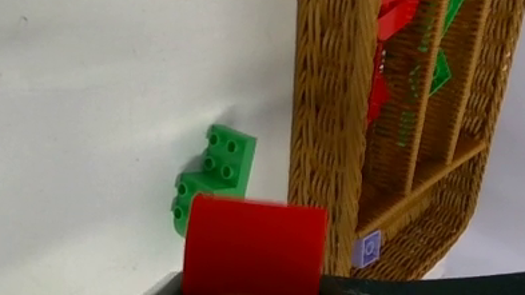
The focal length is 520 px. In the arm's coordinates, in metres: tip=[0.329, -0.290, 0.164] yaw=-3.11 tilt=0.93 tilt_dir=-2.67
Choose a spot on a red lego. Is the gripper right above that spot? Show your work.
Red lego: pixel (254, 254)
Where the gripper would land: (2, 144)
Error right in the image ≈ -0.014 m, ignoring height (the point only appears right of the landing spot because of the viewpoint)
Error up in the image ≈ 0.022 m, ignoring height (the point only appears below the landing spot because of the viewpoint)
Image right, in the arm's axes = (cos(yaw), sin(yaw)) = (cos(-3.11), sin(-3.11)) = (-1.000, -0.032)
Image up, in the arm's axes = (-sin(yaw), cos(yaw)) = (0.032, -1.000)
Move = error right × image right + error up × image up = -0.014 × (-1.000, -0.032) + 0.022 × (0.032, -1.000) = (0.015, -0.022) m
Goal = tip + move = (0.329, -0.290) + (0.015, -0.022) = (0.344, -0.312) m
Length of the move = √(0.015² + (-0.022)²) = 0.027 m
Lined up (within 0.02 m)? 0.027 ≥ 0.02, so no
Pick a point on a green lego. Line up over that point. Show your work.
Green lego: pixel (227, 160)
Where the gripper would land: (2, 144)
Error right in the image ≈ 0.122 m
Error up in the image ≈ -0.045 m
Image right, in the arm's axes = (cos(yaw), sin(yaw)) = (cos(-3.11), sin(-3.11)) = (-1.000, -0.032)
Image up, in the arm's axes = (-sin(yaw), cos(yaw)) = (0.032, -1.000)
Move = error right × image right + error up × image up = 0.122 × (-1.000, -0.032) + (-0.045) × (0.032, -1.000) = (-0.123, 0.041) m
Goal = tip + move = (0.329, -0.290) + (-0.123, 0.041) = (0.206, -0.249) m
Length of the move = √((-0.123)² + 0.041²) = 0.130 m
Lined up before moving (within 0.02 m)? 0.130 ≥ 0.02, so no
